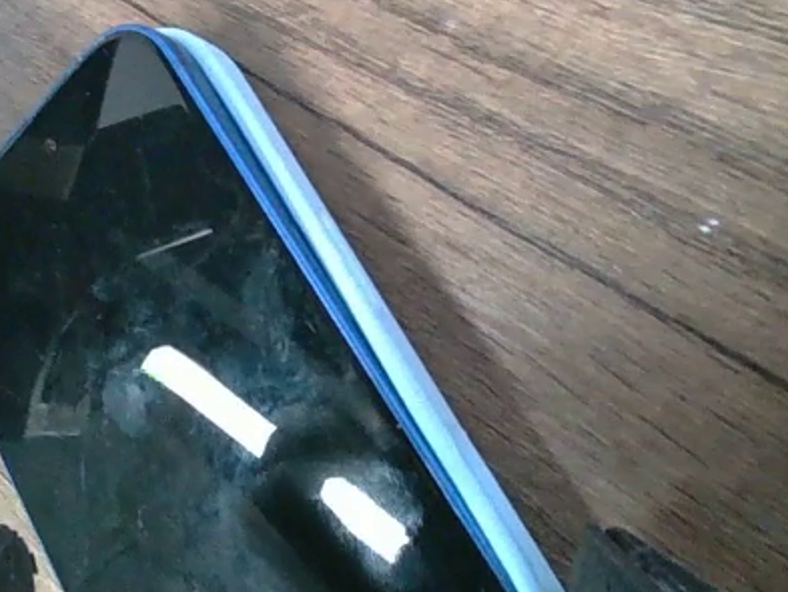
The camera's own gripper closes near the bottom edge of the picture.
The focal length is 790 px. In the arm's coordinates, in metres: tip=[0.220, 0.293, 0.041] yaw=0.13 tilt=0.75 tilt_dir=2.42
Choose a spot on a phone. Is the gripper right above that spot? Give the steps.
Phone: at (307, 584)
Where the gripper would land: (350, 555)
Offset right in the picture ≈ -0.007 m
Offset up in the picture ≈ -0.005 m
Picture right, in the arm's axes = (cos(yaw), sin(yaw)) = (cos(0.13), sin(0.13)) = (0.992, 0.130)
Picture up, in the arm's axes = (-sin(yaw), cos(yaw)) = (-0.130, 0.992)
Move = offset right × picture right + offset up × picture up = -0.007 × (0.992, 0.130) + (-0.005) × (-0.130, 0.992) = (-0.006, -0.006) m
Goal = tip + move = (0.220, 0.293) + (-0.006, -0.006) = (0.214, 0.287) m
Length of the move = √((-0.006)² + (-0.006)²) = 0.008 m
Lined up (within 0.02 m)? 0.008 < 0.02, so yes
